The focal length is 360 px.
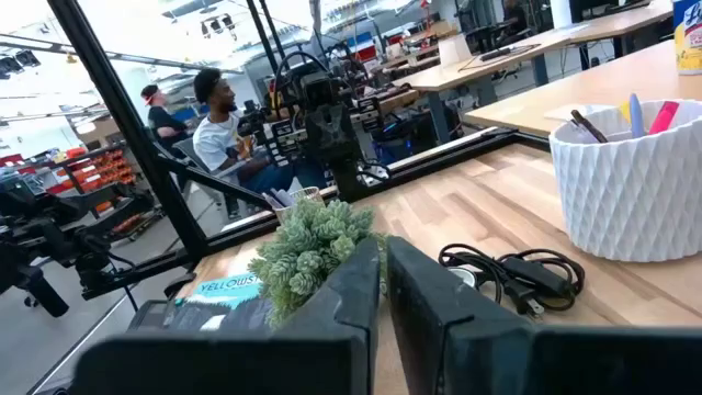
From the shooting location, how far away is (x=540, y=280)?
0.985 feet

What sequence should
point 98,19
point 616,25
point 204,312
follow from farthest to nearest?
point 98,19
point 616,25
point 204,312

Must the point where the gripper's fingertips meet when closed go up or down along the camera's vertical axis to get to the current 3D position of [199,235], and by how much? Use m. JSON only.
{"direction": "down", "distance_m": 0.065}

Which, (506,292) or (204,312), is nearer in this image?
(506,292)

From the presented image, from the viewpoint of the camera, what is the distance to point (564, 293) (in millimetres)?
291

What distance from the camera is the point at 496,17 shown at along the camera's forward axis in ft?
10.051

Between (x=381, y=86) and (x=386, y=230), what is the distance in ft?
6.096

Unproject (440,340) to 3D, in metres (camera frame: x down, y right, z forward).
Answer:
(0.026, 0.016, 0.065)

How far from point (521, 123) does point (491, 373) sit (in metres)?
0.892

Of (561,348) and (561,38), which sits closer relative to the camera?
(561,348)

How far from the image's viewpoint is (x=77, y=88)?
4102mm

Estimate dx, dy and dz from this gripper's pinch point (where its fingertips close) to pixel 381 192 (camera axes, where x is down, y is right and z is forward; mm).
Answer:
(-23, 44, 611)

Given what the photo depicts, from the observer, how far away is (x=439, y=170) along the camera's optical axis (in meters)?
0.731

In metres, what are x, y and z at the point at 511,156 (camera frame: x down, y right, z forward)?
(-0.071, 0.294, 0.673)

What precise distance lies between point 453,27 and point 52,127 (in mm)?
4241

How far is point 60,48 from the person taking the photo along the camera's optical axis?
3962mm

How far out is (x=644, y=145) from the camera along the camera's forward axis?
27.8 centimetres

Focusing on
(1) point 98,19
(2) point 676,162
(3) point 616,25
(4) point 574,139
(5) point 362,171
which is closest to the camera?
(2) point 676,162

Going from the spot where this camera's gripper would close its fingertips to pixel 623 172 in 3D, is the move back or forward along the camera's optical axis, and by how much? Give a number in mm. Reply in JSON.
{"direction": "forward", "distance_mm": 183}

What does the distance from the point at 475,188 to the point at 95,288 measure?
77.0cm

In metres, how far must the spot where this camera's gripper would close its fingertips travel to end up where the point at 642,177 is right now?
0.285

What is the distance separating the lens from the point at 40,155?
3772mm

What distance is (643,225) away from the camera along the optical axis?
302 millimetres

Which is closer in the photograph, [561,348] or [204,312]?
[561,348]

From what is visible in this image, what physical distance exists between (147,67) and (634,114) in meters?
4.736

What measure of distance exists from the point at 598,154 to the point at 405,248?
0.914ft

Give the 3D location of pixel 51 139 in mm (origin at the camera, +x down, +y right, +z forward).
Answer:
(-584, -3239, 3855)
